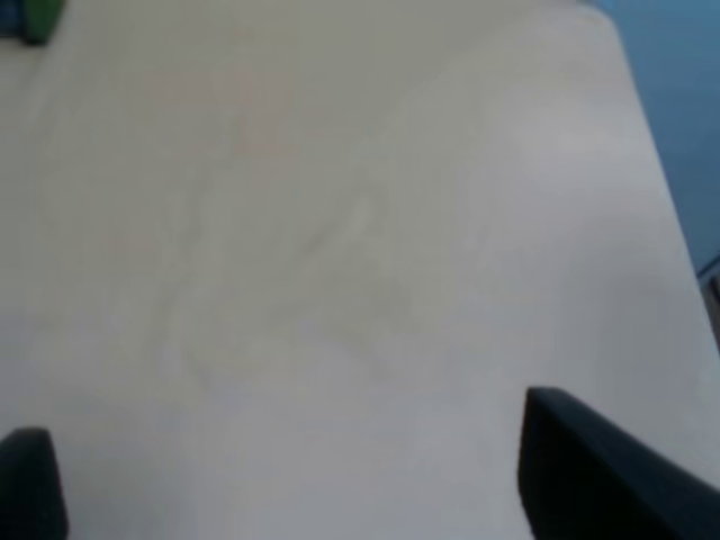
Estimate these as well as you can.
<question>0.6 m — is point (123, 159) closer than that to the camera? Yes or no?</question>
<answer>yes</answer>
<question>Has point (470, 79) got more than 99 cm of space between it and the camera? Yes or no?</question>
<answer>no</answer>
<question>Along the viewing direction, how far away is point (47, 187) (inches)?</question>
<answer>16.7 in</answer>
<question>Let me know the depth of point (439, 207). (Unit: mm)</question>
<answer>460 mm</answer>
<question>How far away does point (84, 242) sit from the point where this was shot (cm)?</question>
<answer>40.8 cm</answer>
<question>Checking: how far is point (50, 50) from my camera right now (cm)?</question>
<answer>48.3 cm</answer>
